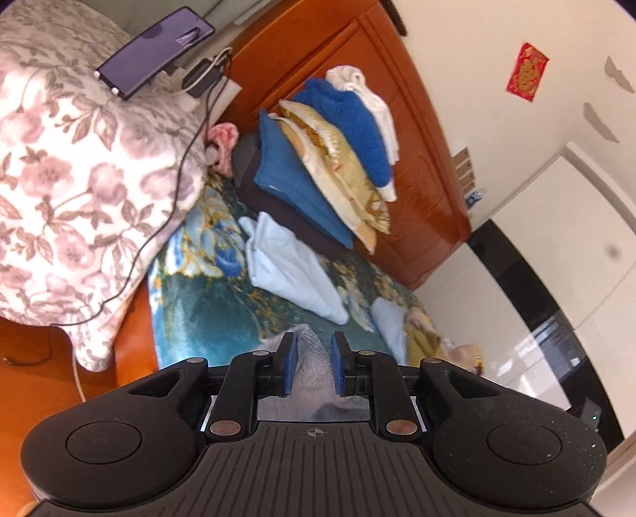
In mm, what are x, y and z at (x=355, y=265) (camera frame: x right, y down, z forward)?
(153, -24, 1096)

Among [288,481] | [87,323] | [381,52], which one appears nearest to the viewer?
[288,481]

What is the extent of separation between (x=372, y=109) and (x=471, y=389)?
0.61 meters

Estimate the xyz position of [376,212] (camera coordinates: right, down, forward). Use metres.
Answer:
(0.160, -0.156, 0.752)

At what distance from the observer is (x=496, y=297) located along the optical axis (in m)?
1.83

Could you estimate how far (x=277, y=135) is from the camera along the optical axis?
0.57 metres

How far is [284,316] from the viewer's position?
456 millimetres

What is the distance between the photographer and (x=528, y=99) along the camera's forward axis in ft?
3.83

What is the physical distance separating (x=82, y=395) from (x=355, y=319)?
0.67 meters

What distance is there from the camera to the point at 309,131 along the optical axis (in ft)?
1.83

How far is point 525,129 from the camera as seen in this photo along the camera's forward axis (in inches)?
54.09

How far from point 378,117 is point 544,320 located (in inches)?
74.26

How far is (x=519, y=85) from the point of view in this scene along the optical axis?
3.517 ft

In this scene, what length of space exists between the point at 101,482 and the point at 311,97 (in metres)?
0.70

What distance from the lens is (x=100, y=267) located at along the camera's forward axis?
35.0 centimetres

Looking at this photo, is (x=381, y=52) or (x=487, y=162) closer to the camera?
(x=381, y=52)

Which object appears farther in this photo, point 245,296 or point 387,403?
point 245,296

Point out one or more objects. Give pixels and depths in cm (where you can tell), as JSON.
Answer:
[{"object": "folded pale-blue garment", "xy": [289, 271], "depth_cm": 51.1}, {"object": "cable", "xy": [177, 191]}, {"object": "red paper decoration", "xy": [527, 72], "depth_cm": 100.9}, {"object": "dark phone", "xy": [155, 52], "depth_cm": 26.2}, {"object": "orange wooden headboard", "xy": [417, 167], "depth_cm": 106.8}]
